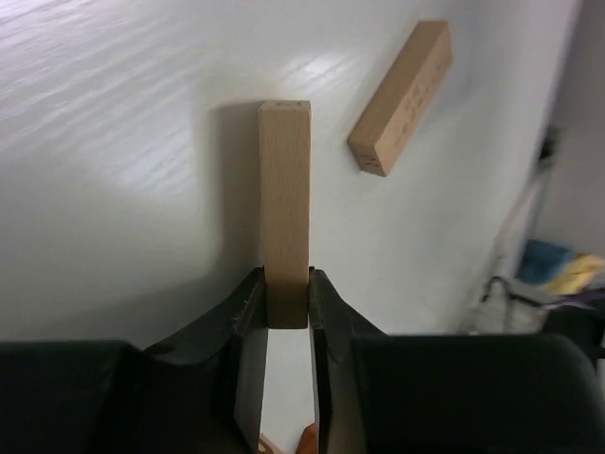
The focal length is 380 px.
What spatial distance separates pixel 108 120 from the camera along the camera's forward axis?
0.086 metres

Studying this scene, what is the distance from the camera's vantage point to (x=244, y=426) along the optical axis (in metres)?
0.079

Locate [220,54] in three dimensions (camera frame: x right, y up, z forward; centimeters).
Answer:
(-2.2, 4.7, 10.2)

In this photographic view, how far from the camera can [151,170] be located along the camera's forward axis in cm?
9.8

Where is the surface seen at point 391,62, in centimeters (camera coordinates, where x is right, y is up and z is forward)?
(4.0, 7.4, 17.1)

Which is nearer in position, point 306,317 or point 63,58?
point 63,58

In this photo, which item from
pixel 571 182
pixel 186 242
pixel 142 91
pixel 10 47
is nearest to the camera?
pixel 10 47

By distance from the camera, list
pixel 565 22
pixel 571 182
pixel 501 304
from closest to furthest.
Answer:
pixel 565 22
pixel 501 304
pixel 571 182

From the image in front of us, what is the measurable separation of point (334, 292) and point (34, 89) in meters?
0.086

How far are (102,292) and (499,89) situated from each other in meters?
0.336

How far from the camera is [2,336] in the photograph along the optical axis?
0.084 meters

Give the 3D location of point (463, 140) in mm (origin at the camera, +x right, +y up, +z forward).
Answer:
(122, 66, 287)

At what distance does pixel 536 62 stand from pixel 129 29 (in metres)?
0.432

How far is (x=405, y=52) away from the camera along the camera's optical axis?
0.173 metres

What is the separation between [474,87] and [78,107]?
0.857 feet

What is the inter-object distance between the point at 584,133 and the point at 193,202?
2.859 ft

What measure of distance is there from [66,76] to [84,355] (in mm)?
67

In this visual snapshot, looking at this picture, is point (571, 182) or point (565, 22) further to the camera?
point (571, 182)

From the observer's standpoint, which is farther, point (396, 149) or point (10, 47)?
point (396, 149)

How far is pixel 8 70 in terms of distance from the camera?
2.75 inches

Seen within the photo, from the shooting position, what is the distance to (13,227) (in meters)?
0.078

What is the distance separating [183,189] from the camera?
10.8 centimetres

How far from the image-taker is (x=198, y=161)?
0.357 ft
